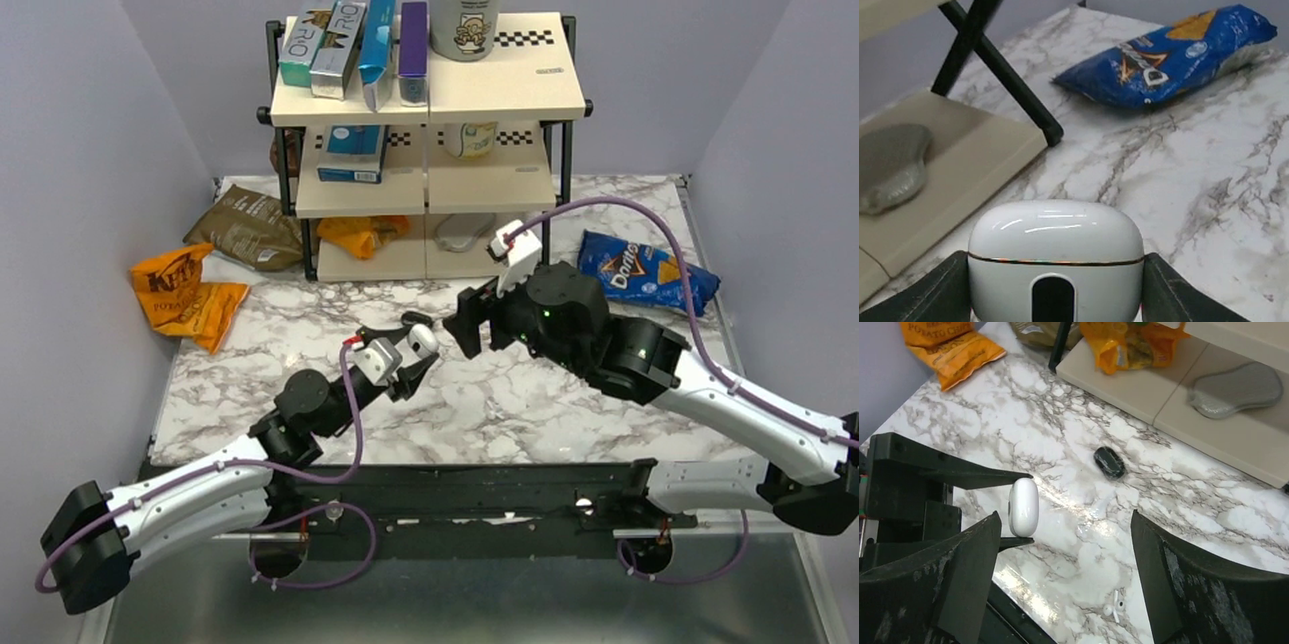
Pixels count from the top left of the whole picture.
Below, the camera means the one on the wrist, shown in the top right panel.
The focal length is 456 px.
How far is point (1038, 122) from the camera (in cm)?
56.2
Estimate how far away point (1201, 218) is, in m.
0.452
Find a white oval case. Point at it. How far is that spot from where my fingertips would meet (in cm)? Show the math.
Where the fingertips would meet: pixel (1058, 265), depth: about 14.9 cm
White oval case: pixel (1056, 232), depth: about 12.9 cm
Ahead = object depth - fingertip depth = 12.9 - 14.9 = -2.0 cm
Right of the fingertips: about 0.0 cm
Down from the fingertips: about -1.2 cm
Total distance = sqrt(ahead^2 + right^2 + down^2) = sqrt((-2.0)^2 + 0.0^2 + (-1.2)^2) = 2.3 cm
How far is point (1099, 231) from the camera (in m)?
0.130
